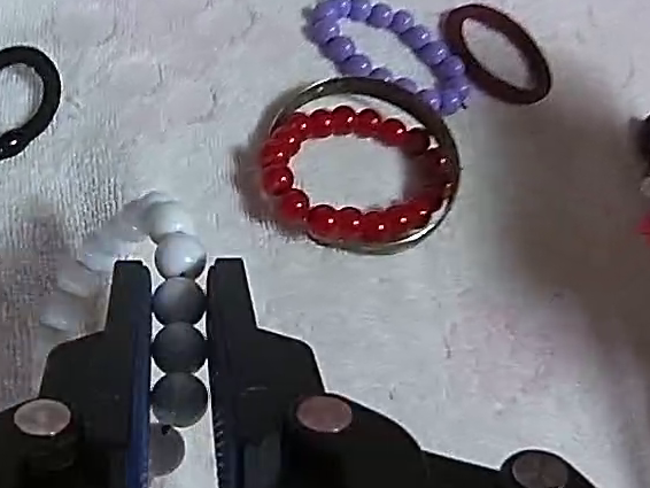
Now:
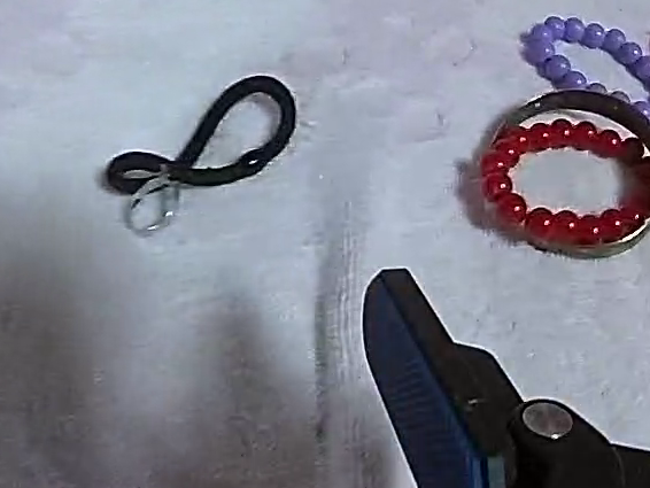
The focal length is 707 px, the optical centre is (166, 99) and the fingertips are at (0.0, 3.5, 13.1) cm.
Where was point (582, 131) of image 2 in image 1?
[366, 119]
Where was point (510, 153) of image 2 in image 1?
[290, 141]
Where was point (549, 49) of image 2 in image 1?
[333, 29]
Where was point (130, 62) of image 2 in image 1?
out of view
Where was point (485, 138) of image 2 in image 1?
[262, 123]
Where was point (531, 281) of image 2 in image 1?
[312, 281]
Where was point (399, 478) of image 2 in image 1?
out of view
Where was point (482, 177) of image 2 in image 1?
[261, 167]
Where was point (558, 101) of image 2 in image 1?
[342, 86]
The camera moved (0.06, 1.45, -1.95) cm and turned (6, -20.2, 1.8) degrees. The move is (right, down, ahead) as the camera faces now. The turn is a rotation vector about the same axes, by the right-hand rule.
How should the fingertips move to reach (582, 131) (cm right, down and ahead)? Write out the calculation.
Same point in image 1: (366, 119)
Lens distortion: too large to triangulate
Estimated depth: about 20.6 cm
Right of the camera: about 13.9 cm
Down from the camera: about 1.1 cm
Offset = (right, down, depth) - fingertips = (13.9, 1.1, 20.6) - (0.0, 3.5, 13.1) = (13.9, -2.4, 7.5) cm
Between the fingers? no
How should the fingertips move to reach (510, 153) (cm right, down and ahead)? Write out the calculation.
Same point in image 1: (290, 141)
Lens distortion: too large to triangulate
Estimated depth: about 20.0 cm
Right of the camera: about 10.6 cm
Down from the camera: about 1.7 cm
Offset = (right, down, depth) - fingertips = (10.6, 1.7, 20.0) - (0.0, 3.5, 13.1) = (10.6, -1.8, 6.9) cm
Between the fingers? no
